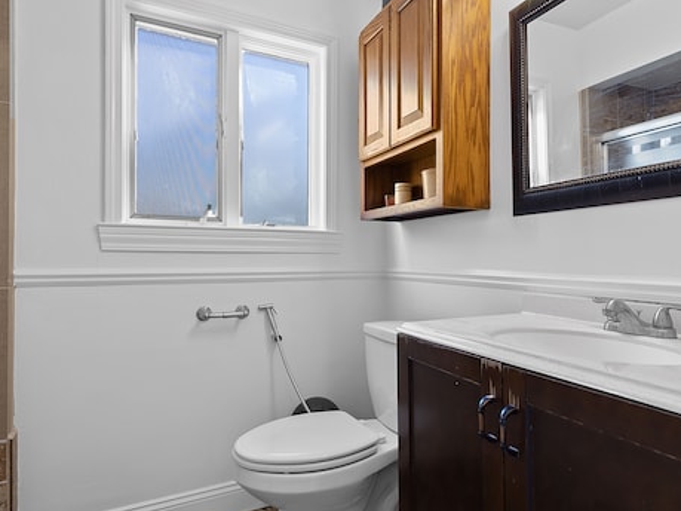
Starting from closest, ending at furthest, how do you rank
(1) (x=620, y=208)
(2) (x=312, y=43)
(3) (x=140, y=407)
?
(1) (x=620, y=208), (3) (x=140, y=407), (2) (x=312, y=43)

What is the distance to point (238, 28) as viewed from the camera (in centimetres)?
203

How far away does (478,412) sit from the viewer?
3.18ft

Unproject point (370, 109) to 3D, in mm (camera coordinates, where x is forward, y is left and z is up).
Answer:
(2011, -130, 625)

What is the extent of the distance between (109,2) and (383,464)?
6.24 feet

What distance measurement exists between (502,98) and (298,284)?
113 centimetres

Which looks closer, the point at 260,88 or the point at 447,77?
the point at 447,77

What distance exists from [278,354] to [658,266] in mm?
1478

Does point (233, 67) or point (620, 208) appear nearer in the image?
point (620, 208)

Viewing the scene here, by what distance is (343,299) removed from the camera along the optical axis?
224 centimetres

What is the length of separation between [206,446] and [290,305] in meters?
0.64

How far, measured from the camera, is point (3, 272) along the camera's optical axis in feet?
5.20

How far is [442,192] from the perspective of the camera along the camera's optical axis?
159cm

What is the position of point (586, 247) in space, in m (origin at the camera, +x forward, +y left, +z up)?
(1.30, -0.70, 0.02)

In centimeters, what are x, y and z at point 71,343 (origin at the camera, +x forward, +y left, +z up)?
(175, 94, -31)

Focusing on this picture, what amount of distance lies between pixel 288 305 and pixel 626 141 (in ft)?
4.71

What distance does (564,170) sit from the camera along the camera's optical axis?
135cm

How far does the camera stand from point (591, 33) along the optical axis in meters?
1.26

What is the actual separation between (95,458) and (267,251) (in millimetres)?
974

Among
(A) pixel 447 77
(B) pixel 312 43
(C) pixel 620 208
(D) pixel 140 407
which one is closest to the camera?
(C) pixel 620 208

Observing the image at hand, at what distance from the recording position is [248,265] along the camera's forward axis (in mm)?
2026

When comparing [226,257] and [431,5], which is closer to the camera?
[431,5]

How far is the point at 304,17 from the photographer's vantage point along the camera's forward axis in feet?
7.04
